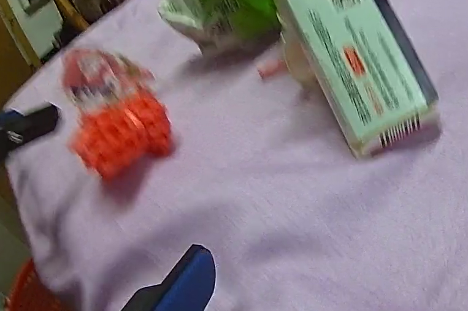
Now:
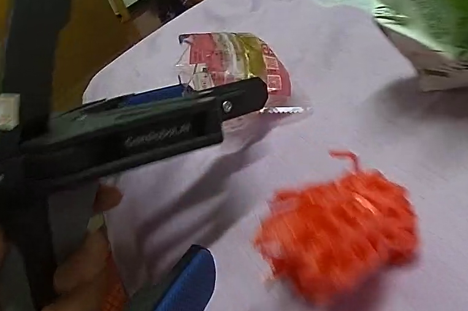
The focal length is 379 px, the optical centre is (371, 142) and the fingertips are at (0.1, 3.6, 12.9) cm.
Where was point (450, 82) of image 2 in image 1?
[219, 48]
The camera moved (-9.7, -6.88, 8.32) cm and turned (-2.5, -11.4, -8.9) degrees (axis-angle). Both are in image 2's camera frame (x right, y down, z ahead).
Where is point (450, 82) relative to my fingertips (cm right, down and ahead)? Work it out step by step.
In image 1: (219, 48)
Lens distortion: too large to triangulate
Depth ≈ 20.8 cm
Right of the camera = (x - centre x) × depth / focal length = (450 - 371) × 20.8 / 379 = 4.3 cm
Down from the camera = (y - centre y) × depth / focal length = (82 - 142) × 20.8 / 379 = -3.3 cm
Offset = (right, down, depth) - fingertips = (4.3, -3.3, 20.8) - (0.1, 3.6, 12.9) = (4.2, -6.9, 7.9) cm
Would closing now pinch that exact spot? no
